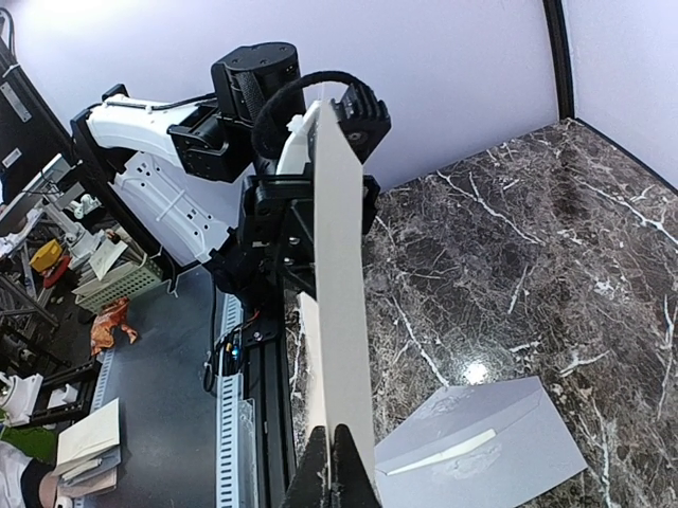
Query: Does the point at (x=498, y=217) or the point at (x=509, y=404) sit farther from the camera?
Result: the point at (x=498, y=217)
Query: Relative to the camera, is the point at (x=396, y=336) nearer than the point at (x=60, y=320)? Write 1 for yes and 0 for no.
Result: 1
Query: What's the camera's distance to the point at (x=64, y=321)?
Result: 2727 millimetres
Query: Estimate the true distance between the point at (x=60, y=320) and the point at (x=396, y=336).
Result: 3552 millimetres
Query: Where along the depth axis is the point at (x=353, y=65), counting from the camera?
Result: 594 millimetres
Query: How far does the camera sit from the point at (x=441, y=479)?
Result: 328 millimetres
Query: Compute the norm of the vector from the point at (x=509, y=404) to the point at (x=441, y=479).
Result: 114 millimetres
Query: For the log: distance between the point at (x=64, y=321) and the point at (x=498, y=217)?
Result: 3568 millimetres
